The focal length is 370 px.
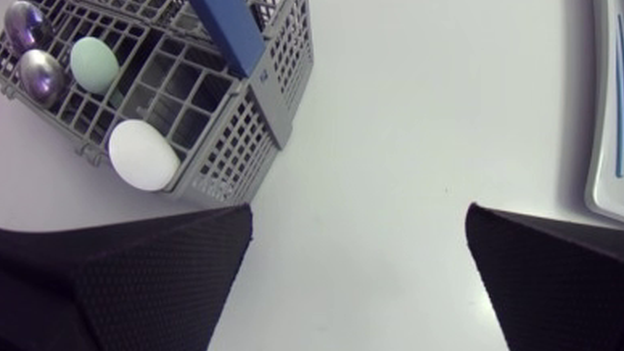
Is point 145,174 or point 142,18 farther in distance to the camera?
point 142,18

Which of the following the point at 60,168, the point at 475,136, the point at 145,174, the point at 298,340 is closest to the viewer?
the point at 145,174

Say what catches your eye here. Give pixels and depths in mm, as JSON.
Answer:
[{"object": "blue utensil", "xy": [623, 58], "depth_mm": 270}]

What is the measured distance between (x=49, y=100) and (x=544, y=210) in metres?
0.350

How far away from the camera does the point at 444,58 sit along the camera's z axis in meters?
0.287

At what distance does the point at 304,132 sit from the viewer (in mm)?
281

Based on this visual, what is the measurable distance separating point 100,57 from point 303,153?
165 mm

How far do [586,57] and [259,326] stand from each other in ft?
1.261

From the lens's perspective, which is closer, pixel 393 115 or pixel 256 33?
pixel 256 33

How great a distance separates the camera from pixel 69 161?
0.293m

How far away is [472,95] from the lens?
27.7cm

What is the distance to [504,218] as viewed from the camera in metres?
0.081

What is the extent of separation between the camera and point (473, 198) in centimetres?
25.8

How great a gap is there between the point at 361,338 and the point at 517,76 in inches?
9.97

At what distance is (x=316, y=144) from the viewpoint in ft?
0.914

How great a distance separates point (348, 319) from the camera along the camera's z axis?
247 mm

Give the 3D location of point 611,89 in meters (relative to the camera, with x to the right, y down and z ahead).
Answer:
(0.248, -0.063, 0.222)

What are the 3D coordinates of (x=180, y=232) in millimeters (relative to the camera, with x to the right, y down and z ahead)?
(-28, 12, 73)
